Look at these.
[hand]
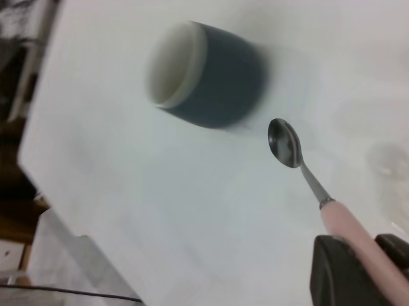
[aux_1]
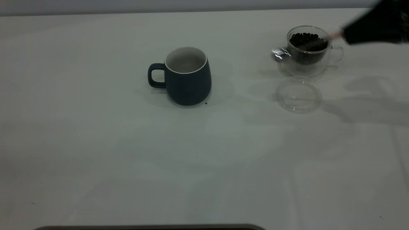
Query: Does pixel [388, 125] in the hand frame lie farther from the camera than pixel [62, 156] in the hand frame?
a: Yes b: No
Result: b: No
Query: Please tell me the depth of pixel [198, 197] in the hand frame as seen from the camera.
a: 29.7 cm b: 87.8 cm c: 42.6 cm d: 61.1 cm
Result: c: 42.6 cm
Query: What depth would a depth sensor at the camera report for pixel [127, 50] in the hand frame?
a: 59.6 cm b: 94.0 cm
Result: a: 59.6 cm
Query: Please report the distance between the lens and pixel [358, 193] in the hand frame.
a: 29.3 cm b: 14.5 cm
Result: a: 29.3 cm
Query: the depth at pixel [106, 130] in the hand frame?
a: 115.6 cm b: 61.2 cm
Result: b: 61.2 cm
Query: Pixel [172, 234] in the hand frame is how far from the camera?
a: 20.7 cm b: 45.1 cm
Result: b: 45.1 cm
